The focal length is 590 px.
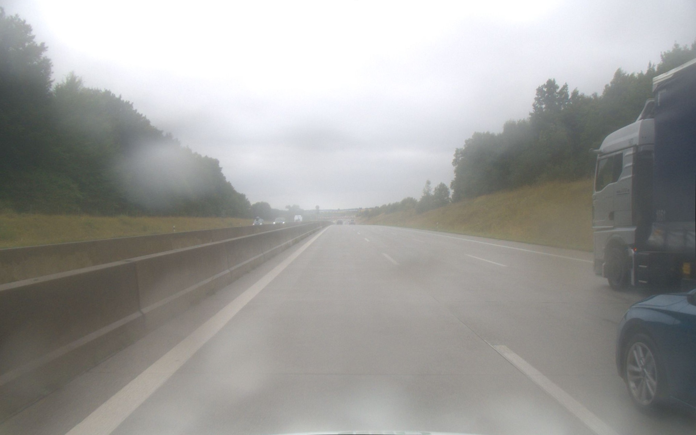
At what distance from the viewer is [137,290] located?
750 centimetres

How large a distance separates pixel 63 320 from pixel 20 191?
77.1 meters

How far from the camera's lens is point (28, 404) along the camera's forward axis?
15.5ft

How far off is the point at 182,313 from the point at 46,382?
3.97 m

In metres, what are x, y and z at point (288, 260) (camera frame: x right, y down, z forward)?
(-2.26, 1.52, 20.30)

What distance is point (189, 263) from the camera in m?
9.67

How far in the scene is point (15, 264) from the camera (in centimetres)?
994

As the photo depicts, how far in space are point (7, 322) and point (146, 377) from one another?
141cm

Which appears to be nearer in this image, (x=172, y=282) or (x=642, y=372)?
(x=642, y=372)

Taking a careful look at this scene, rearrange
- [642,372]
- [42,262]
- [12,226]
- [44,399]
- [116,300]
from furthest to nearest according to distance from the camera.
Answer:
[12,226] → [42,262] → [116,300] → [642,372] → [44,399]

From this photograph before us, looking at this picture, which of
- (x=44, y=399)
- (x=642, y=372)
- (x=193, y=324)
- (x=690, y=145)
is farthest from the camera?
(x=690, y=145)

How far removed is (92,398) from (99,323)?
3.98 feet

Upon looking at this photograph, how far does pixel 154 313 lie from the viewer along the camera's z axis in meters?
7.78

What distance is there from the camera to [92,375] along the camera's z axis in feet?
18.4

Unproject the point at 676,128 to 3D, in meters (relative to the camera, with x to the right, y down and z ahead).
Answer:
(6.05, -1.53, 10.99)

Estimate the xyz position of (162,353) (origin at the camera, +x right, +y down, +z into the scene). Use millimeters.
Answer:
(-2081, 1450, 6366)

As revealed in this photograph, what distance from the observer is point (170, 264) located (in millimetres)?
8772

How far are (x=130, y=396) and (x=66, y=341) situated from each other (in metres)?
0.98

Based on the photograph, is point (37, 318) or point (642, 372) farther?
point (642, 372)

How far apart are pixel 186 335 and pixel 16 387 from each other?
9.11ft

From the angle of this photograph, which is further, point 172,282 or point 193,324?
point 172,282

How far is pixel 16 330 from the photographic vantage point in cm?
461

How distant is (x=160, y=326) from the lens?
311 inches
